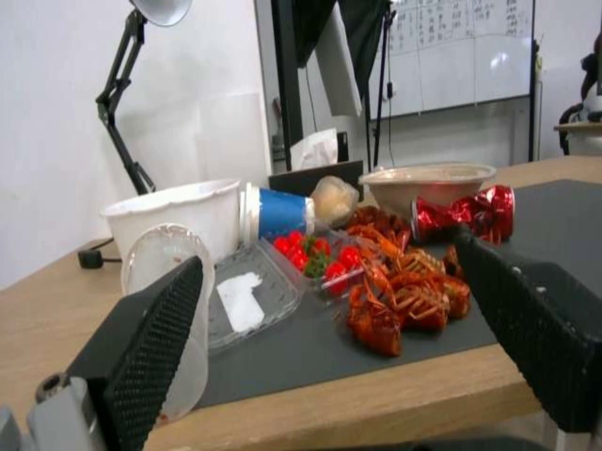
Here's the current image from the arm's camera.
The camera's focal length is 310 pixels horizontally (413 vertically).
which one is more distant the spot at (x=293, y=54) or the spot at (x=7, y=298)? spot at (x=293, y=54)
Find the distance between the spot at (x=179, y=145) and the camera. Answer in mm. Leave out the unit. 783
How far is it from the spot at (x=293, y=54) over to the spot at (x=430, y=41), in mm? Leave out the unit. 2086
